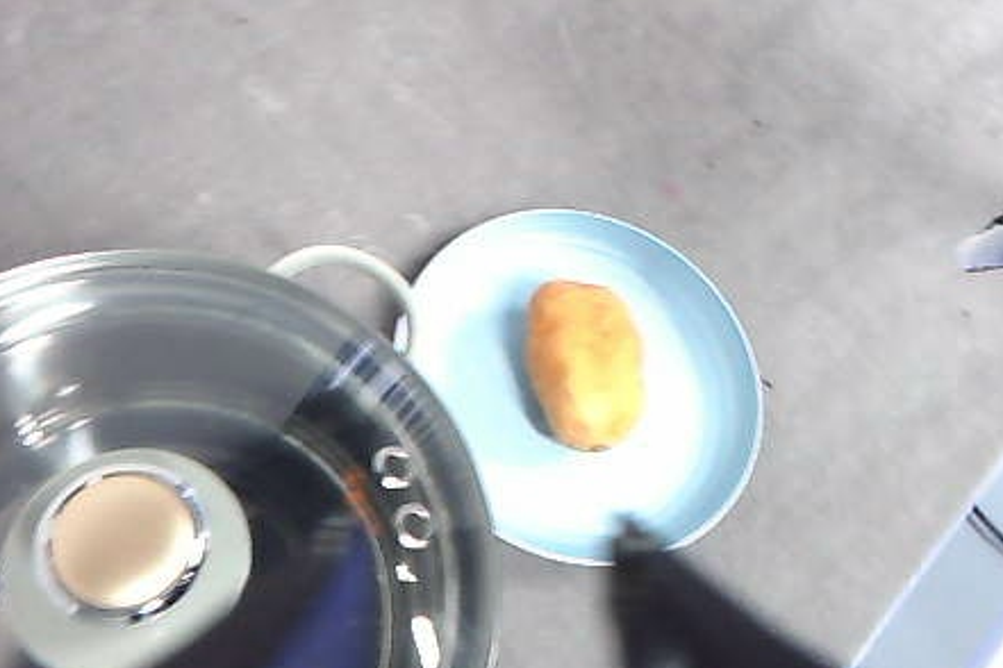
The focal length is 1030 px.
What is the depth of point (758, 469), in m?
0.572
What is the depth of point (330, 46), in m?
0.620
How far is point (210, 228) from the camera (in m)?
0.554
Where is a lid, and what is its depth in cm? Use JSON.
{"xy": [126, 498], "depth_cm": 30.0}
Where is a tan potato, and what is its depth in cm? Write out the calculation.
Location: (585, 348)
Endpoints: (584, 285), (584, 448)
Size in pixels = 448 − 285 = 163 px
True size ≈ 8.6 cm
Depth = focal length × true size ÷ size in pixels = 1030 × 8.6 ÷ 163 = 54.3 cm
